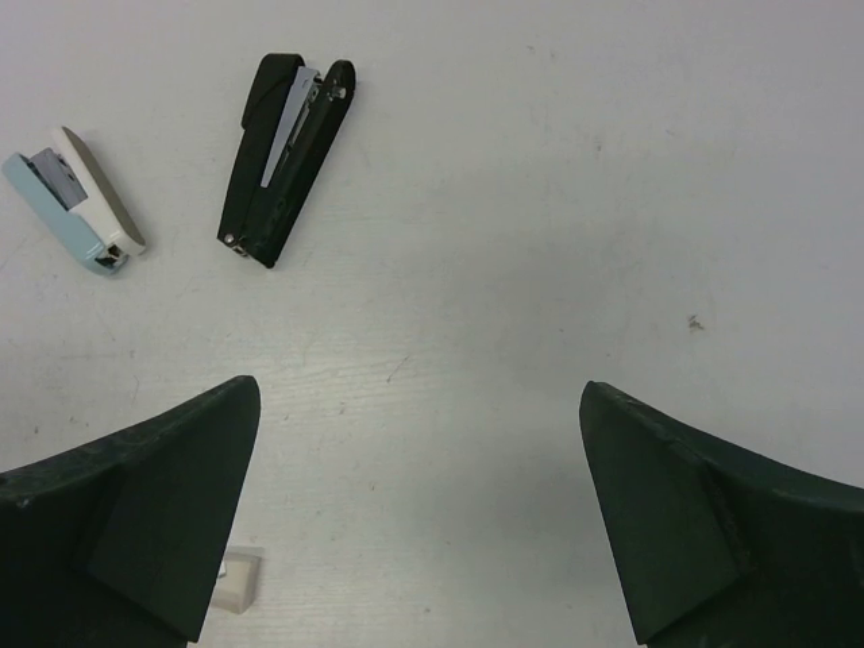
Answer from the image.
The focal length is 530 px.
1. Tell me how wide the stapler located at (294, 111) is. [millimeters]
55 mm.
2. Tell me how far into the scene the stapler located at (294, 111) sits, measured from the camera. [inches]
14.2 in.
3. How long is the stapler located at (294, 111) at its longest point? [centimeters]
13.7 cm.
